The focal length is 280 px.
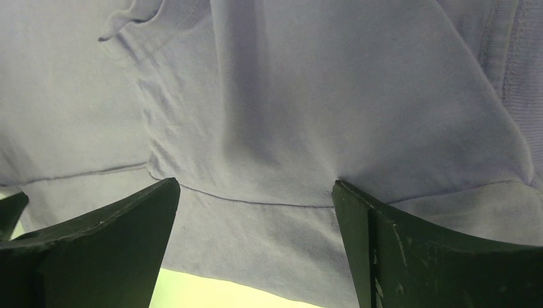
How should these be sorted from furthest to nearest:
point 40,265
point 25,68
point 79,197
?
point 79,197
point 25,68
point 40,265

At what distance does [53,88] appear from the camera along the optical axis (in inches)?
9.71

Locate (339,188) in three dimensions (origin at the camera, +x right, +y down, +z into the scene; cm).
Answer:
(3.7, 1.9, 14.3)

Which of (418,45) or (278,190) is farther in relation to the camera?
(278,190)

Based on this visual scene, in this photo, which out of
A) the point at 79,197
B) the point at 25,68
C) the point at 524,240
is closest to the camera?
the point at 524,240

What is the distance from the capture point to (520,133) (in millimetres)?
103

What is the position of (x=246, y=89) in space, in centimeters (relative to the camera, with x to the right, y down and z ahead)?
(-1.2, -3.4, 14.9)

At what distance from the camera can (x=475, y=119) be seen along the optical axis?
10.6cm

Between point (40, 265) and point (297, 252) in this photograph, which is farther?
point (297, 252)

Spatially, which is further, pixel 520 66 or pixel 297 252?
pixel 297 252

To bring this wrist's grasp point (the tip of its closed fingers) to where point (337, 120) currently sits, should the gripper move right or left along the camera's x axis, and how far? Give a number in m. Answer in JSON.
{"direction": "right", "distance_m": 0.040}

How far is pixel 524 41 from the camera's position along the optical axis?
0.307 ft

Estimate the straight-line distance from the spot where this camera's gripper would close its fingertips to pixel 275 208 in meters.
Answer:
0.035

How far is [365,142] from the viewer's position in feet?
0.435

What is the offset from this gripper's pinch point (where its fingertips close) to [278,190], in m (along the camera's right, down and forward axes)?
(0.012, 0.006, 0.021)

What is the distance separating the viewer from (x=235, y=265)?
0.718 ft

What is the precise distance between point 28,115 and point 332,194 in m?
0.333

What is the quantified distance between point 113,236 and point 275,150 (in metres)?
0.094

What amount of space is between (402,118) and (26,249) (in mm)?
131

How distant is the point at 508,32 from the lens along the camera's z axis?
0.095 meters

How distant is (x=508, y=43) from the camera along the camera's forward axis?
96 millimetres

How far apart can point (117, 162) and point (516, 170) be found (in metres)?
0.274

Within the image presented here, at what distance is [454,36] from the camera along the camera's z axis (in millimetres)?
100

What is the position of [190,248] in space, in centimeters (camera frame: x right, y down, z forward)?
(-6.8, 8.3, 23.7)

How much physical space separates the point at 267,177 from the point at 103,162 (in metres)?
0.181

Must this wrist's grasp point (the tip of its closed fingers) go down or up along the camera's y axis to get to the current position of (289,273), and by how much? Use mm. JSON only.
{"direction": "down", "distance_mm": 67}

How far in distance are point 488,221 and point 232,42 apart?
146 millimetres
